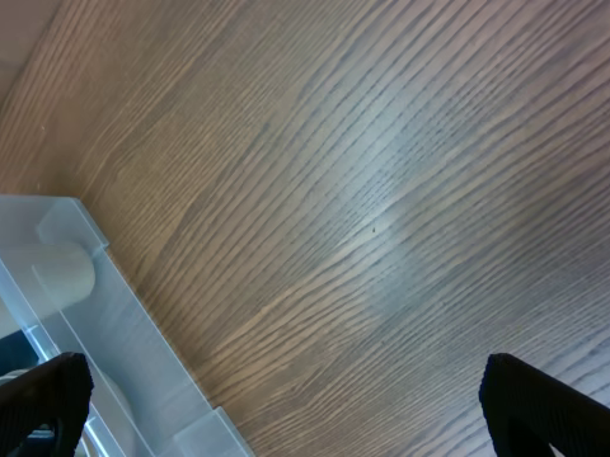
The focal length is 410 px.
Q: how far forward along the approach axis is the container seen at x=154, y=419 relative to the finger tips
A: 0.245 meters from the fingertips.
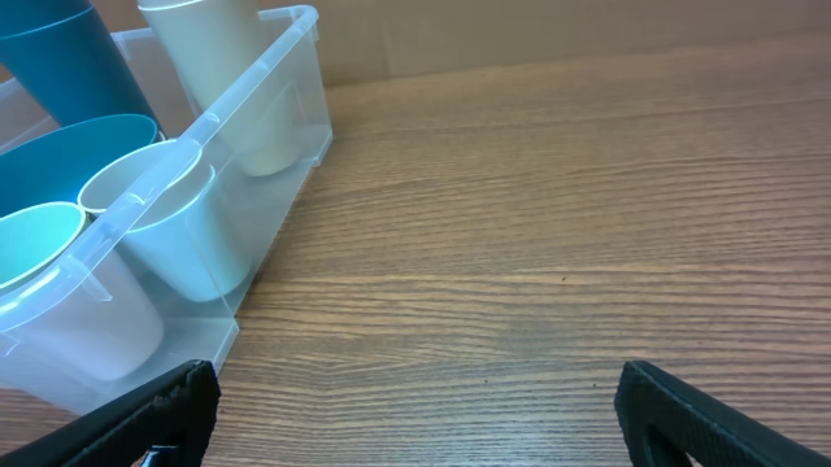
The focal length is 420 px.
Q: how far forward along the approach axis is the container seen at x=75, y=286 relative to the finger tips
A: 0.071 meters from the fingertips.
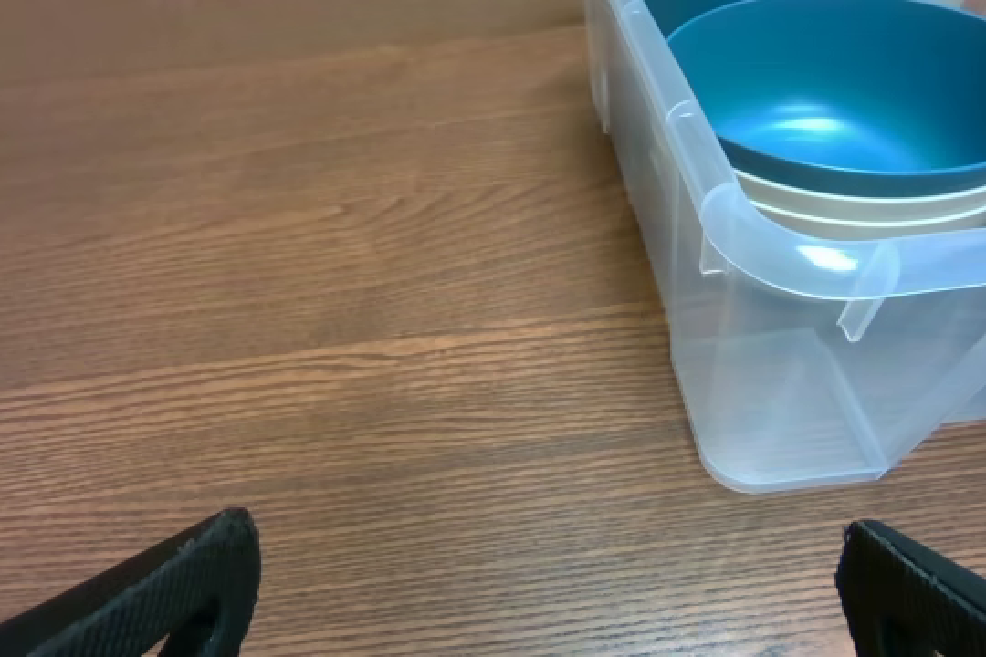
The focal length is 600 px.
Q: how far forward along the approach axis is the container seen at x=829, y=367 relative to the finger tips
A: 0.080 meters from the fingertips.
